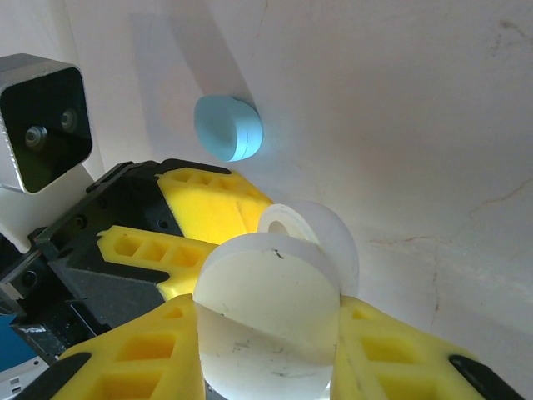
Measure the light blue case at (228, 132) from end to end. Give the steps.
Real size: about 4.4 cm
Endpoints: (228, 96), (228, 161)
Apparent size = 161 - 96 = 65 px
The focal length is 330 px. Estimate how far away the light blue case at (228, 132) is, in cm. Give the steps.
Distance from the camera = focal length * real size / apparent size = 330 * 4.4 / 65 = 22.3 cm
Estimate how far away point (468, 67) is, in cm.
12.0
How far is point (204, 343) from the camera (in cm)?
6.7
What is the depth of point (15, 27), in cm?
58.3
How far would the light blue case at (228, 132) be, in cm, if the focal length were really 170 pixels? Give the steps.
Distance from the camera = focal length * real size / apparent size = 170 * 4.4 / 65 = 11.5 cm
